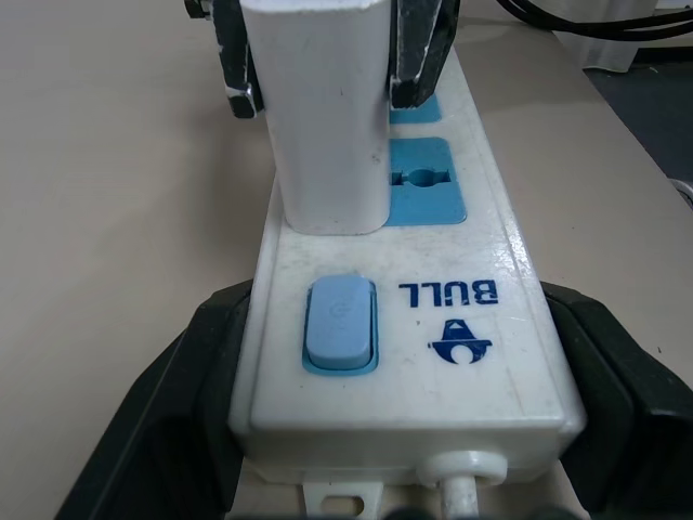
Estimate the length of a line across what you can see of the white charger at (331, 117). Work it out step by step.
True size ≈ 2.1 cm
Opposite edges: (265, 117), (388, 117)
Size in the image = 388 − 265 = 123 px
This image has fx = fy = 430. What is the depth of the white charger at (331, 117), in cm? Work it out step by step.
Distance = focal length × true size ÷ size in the image = 430 × 2.1 ÷ 123 = 7.3 cm
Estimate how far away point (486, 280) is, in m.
0.08
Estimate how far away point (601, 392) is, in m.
0.06
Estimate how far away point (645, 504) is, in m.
0.06
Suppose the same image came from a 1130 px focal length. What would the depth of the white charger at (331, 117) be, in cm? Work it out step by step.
Distance = focal length × true size ÷ size in the image = 1130 × 2.1 ÷ 123 = 19.3 cm
